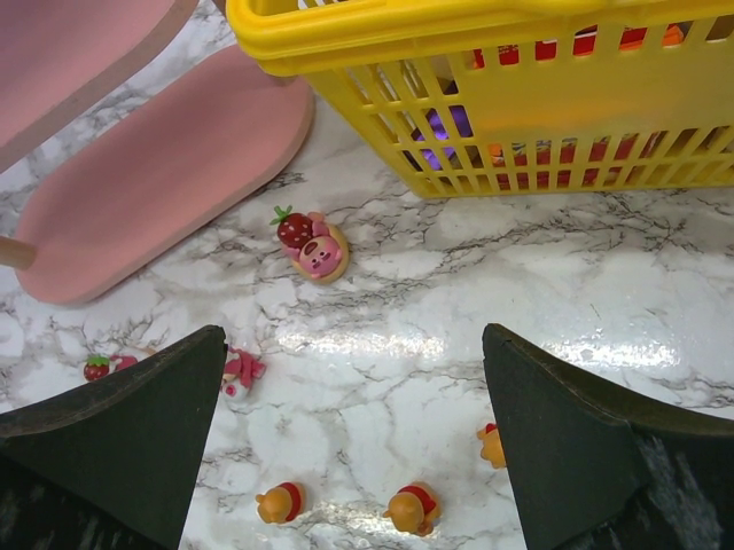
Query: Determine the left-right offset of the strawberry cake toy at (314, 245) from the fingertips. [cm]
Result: Roughly 4.0cm left.
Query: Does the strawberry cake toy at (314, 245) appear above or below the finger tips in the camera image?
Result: In the camera image, the strawberry cake toy at (314, 245) is above the finger tips.
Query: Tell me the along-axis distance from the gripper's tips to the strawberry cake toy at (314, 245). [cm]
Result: 18.9cm along the approach axis.
